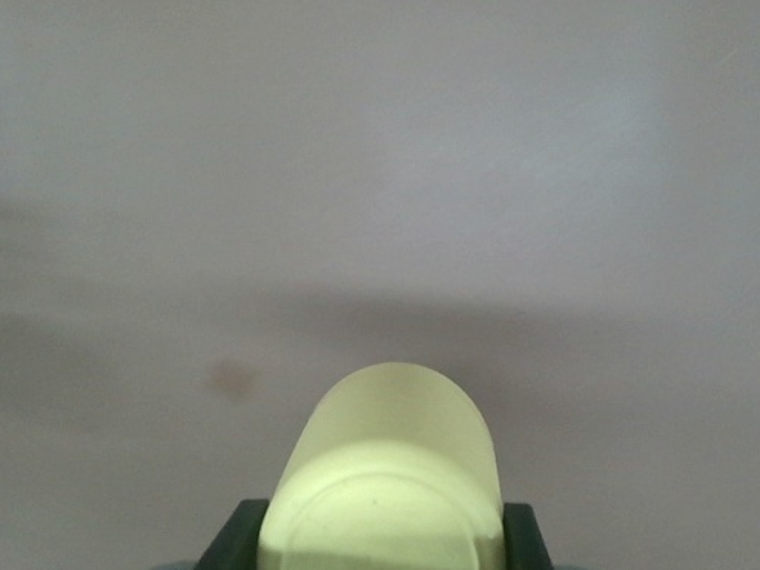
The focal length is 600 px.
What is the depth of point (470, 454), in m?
0.146
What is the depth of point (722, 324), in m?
0.372
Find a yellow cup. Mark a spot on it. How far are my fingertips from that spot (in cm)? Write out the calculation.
Where the fingertips would meet: at (390, 530), depth ≈ 16.4 cm
Yellow cup: at (383, 538), depth ≈ 12.7 cm
Forward = object depth - fingertip depth = 12.7 - 16.4 = -3.7 cm
Right of the fingertips ≈ 0.1 cm
Down from the fingertips ≈ -1.2 cm
Straight-line distance = √(forward² + right² + down²) = √((-3.7)² + 0.1² + (-1.2)²) = 3.9 cm
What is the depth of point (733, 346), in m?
0.373
